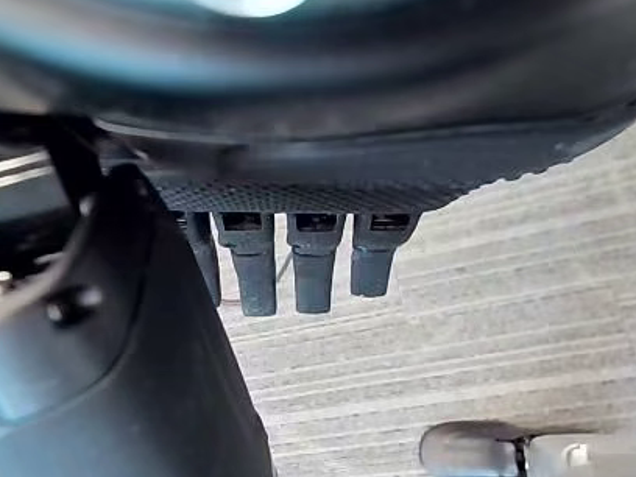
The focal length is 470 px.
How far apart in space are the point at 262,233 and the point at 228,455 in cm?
6.3

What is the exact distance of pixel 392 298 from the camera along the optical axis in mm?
648

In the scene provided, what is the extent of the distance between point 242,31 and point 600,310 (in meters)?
0.638

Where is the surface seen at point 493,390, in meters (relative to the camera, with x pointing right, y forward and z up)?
(0.217, 0.593, -0.189)

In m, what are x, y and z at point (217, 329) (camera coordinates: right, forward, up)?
(-0.015, 0.070, -0.014)

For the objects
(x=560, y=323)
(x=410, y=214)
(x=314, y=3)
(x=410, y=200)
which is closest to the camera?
(x=314, y=3)

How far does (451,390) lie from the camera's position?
1.996ft

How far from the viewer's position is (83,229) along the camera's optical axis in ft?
0.164

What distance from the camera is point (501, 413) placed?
0.587m

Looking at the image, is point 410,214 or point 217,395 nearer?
point 217,395

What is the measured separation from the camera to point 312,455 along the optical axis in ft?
2.154

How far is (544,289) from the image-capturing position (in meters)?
0.593

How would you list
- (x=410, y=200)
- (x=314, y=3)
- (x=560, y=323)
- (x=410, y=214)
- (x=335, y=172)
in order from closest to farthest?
(x=314, y=3)
(x=335, y=172)
(x=410, y=200)
(x=410, y=214)
(x=560, y=323)

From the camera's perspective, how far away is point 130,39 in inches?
1.69

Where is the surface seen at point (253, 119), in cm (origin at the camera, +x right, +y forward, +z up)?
(-0.7, 5.2, 1.3)

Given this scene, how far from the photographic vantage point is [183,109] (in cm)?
5.0

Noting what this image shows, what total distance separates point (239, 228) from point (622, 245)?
0.603m

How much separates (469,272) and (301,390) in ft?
0.943

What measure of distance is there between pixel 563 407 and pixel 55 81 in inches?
25.51

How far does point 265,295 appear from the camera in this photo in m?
0.170

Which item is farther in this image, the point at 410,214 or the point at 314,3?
the point at 410,214

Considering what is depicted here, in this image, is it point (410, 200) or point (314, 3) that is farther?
point (410, 200)

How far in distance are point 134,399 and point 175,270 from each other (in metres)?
0.016
